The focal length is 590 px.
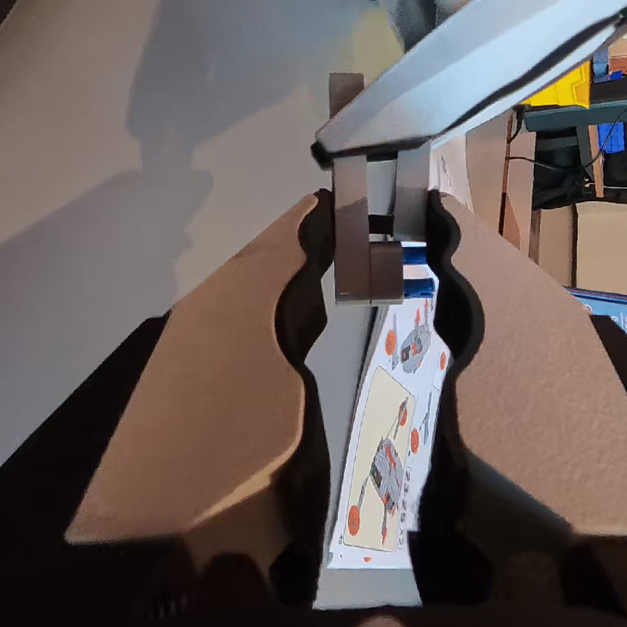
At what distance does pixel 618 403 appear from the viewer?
7.5cm

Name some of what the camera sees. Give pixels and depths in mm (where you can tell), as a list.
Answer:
- open booklet (387,456): 344 mm
- blue pin (417,256)

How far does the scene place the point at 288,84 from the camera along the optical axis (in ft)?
0.821

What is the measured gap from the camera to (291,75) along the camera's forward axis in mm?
252

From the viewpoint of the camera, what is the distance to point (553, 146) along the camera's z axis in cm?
241.6
